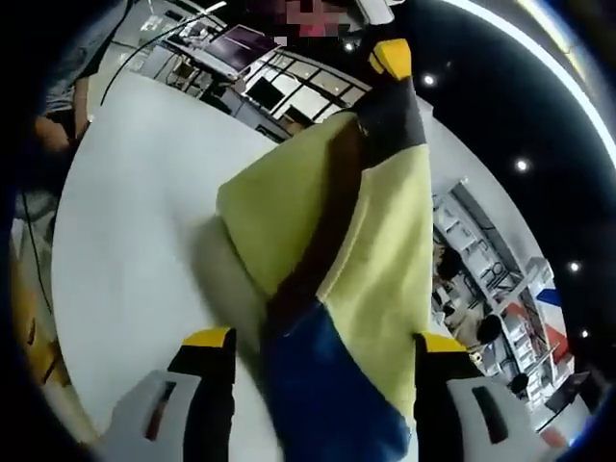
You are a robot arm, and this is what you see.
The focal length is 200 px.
Can you measure the garment at (379, 250) to pixel (474, 170)?
=> roughly 3.17 meters
Can you measure pixel (285, 249) to pixel (452, 244)?
=> roughly 2.26 meters
Can you measure pixel (228, 280) to pixel (362, 81)?
=> roughly 4.46 meters
Can you measure pixel (349, 100) to pixel (449, 272)?
=> roughly 3.63 meters
Which is the closer of the two, the garment at (379, 250) or pixel (452, 244)?
=> the garment at (379, 250)
Checking: how far is pixel (228, 280) from my camera right now?
=> roughly 0.15 meters
